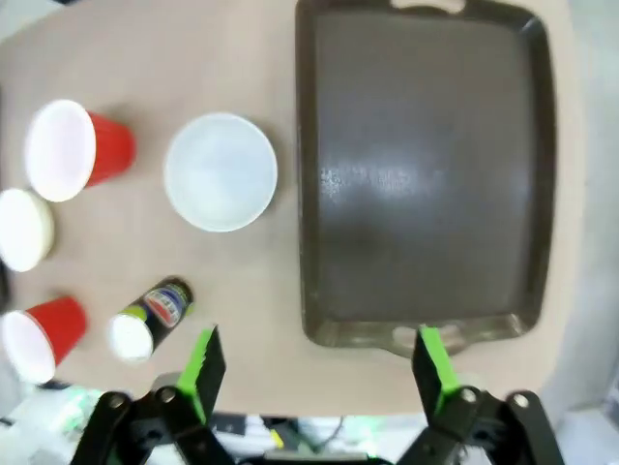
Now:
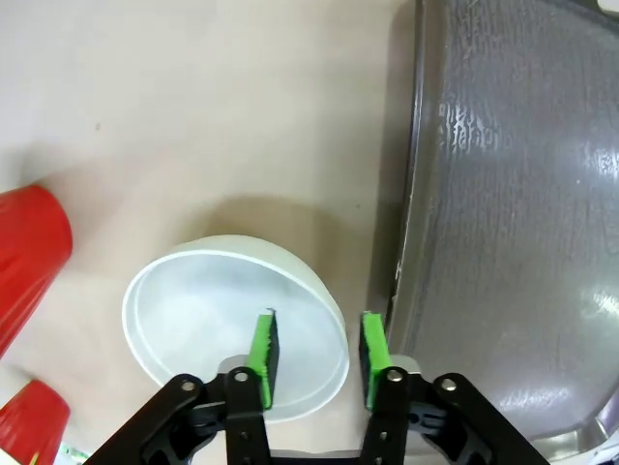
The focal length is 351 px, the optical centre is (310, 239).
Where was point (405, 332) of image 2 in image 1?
[318, 187]
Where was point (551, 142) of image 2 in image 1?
[375, 72]
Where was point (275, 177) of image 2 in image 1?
[244, 106]
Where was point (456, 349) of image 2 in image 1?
[354, 200]
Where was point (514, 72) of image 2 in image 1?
[347, 45]
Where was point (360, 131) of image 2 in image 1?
[280, 81]
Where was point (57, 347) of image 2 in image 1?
[98, 248]
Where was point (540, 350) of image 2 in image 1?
[419, 205]
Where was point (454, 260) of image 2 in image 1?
[335, 137]
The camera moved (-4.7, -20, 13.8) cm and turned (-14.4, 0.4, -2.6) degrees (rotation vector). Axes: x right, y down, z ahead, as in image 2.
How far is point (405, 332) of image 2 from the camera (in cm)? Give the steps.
Same point in image 1: (318, 187)
Lens distortion: small
With the camera's turn undone = (318, 187) rotated by (14.4, -0.4, 2.6) degrees = (321, 92)
Shift in y = 92 - 332 = -240 px
Pixels from centre = 92 - 239 = -147 px
Depth = (focal length * move down - pixels from centre * move ahead) / shift = (351 * (-20) - (-147) * 13.8) / (-240) = (-7020 - (-2028.6)) / (-240) = -4991.4 / (-240) = 20.8 cm
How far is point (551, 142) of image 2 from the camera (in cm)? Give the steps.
Same point in image 1: (375, 72)
Lens distortion: too large to triangulate
Depth ≈ 14.5 cm
